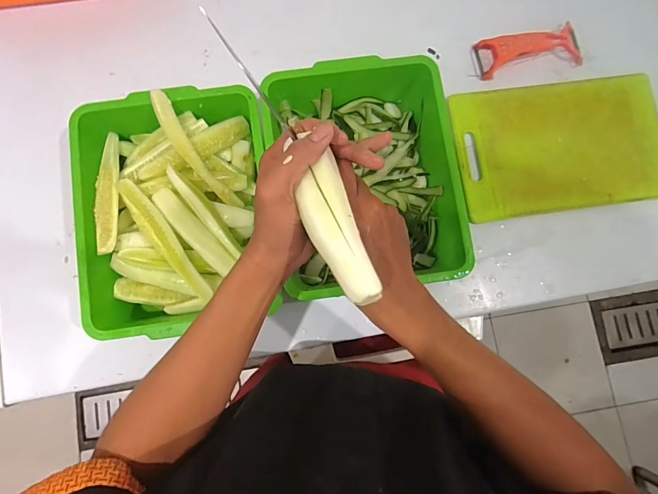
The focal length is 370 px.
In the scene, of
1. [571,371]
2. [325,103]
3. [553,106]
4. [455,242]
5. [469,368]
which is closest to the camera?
[469,368]

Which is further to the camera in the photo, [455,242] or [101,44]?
[101,44]

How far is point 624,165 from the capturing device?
0.577 m

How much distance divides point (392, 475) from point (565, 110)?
0.613 m

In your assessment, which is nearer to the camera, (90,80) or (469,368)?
(469,368)

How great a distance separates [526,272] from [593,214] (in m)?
0.148

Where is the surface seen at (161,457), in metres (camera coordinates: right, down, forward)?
(-0.142, 0.180, 0.316)

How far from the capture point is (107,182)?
47.8cm

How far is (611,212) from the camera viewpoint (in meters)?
0.581

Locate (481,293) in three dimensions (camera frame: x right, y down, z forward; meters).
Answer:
(0.226, 0.069, 0.551)

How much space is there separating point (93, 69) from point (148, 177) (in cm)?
25.4

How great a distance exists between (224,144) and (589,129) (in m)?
0.571

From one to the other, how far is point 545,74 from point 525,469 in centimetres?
62.6

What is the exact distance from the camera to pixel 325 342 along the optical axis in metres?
0.546

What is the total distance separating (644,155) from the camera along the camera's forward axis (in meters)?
0.587

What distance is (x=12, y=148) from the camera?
0.573 metres

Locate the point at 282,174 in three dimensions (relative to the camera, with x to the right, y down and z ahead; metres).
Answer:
(-0.034, -0.053, 0.271)

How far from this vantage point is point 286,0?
2.029ft

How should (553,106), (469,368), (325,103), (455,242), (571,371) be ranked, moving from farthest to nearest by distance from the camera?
(571,371) → (553,106) → (325,103) → (455,242) → (469,368)

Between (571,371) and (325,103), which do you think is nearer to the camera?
(325,103)

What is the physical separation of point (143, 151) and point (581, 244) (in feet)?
2.169

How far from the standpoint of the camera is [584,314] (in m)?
1.522

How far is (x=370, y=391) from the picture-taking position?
13.94 inches
